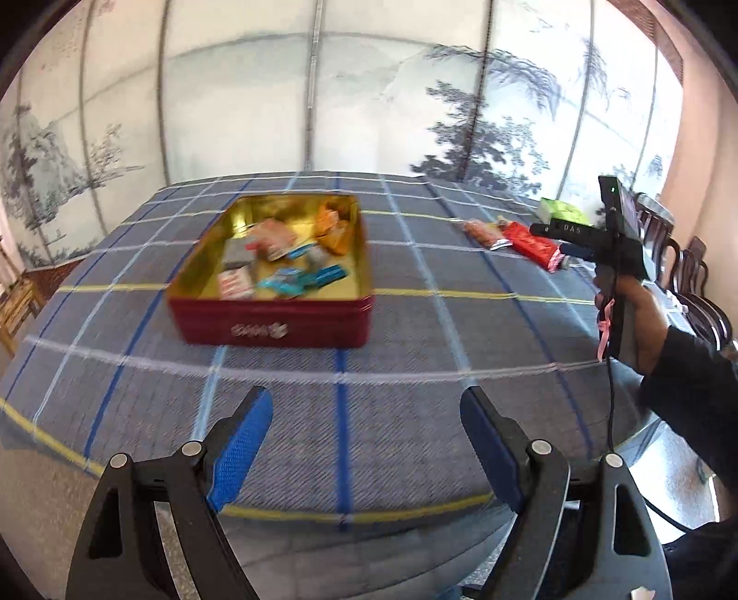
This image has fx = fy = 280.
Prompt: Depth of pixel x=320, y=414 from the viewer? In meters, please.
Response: Roughly 0.190 meters from the viewpoint.

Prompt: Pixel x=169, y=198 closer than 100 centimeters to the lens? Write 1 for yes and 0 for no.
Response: 1

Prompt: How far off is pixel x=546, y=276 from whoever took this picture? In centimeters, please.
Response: 37.5 centimeters from the camera.

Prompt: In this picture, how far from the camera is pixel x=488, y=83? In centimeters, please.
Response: It's about 60.0 centimeters away.

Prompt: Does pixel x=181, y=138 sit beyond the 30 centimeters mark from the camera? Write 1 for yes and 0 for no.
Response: 1

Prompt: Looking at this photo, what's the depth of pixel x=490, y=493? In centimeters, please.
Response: It's roughly 15.6 centimeters from the lens.

